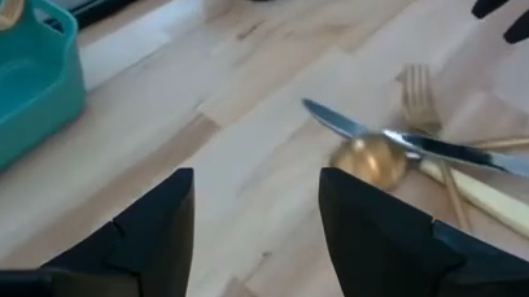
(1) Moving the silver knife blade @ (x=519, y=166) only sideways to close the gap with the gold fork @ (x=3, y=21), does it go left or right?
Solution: Left
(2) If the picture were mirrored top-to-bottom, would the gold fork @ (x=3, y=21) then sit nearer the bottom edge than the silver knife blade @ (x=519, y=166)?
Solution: Yes
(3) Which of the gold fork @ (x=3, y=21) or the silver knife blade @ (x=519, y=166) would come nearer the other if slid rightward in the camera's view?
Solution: The gold fork
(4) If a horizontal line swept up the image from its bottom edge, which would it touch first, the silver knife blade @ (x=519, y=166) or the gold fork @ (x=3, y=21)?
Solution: The silver knife blade
